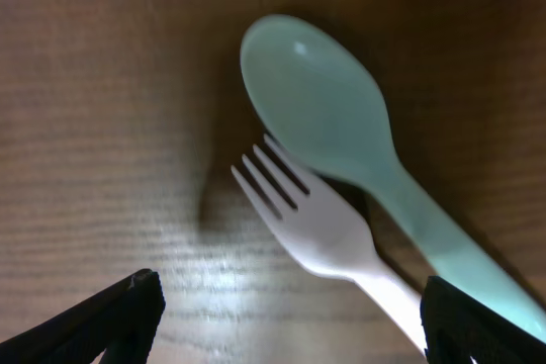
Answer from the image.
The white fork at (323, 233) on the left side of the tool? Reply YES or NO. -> NO
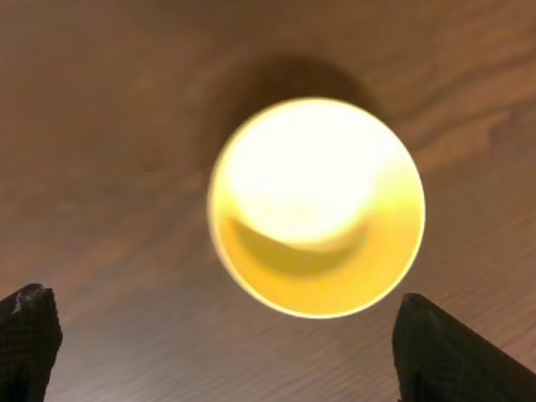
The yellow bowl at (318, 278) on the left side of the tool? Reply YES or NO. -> NO
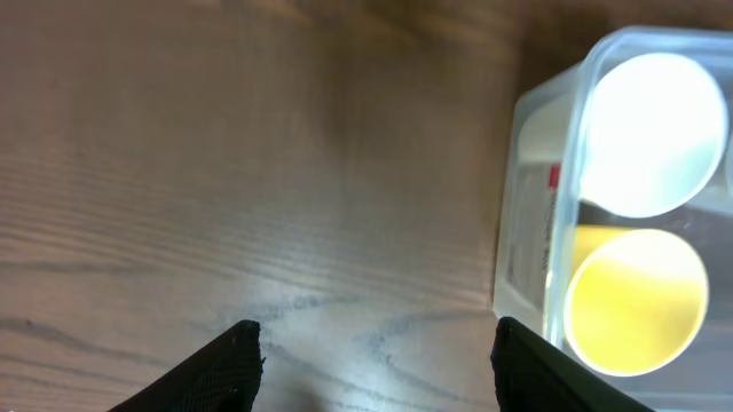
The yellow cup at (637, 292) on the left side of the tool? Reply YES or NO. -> NO
